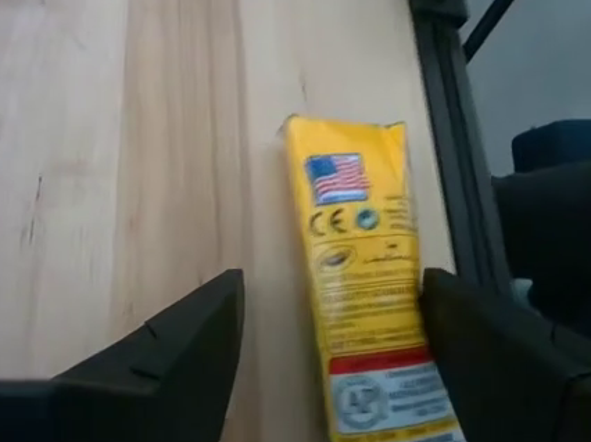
State the lateral offset of the flat yellow printed box located at (364, 298) with respect to the gripper tips. Use millimetres. Roughly is fine.
Answer:
5mm to the right
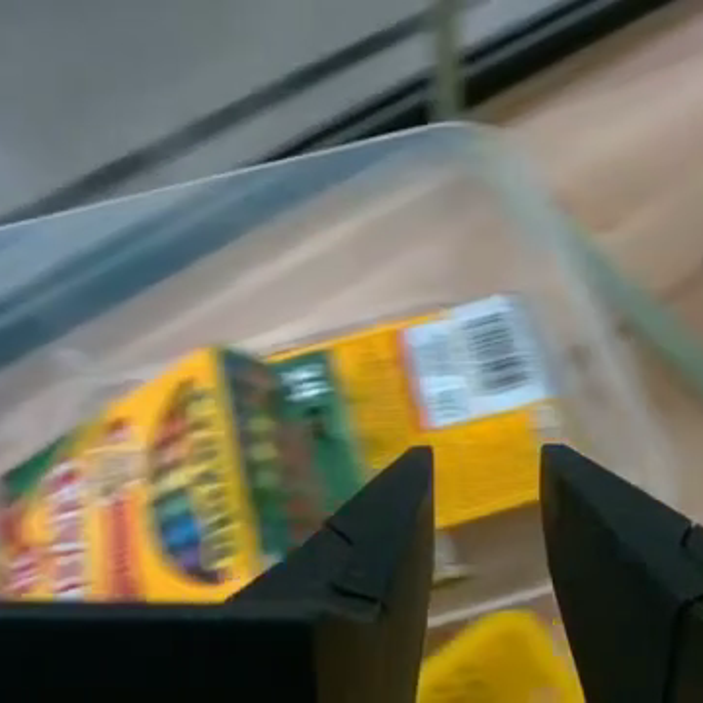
State the lateral offset of the blurred yellow-orange printed box located at (272, 450) with respect to the gripper tips. Use millimetres. Roughly is fine.
Answer:
55mm to the left
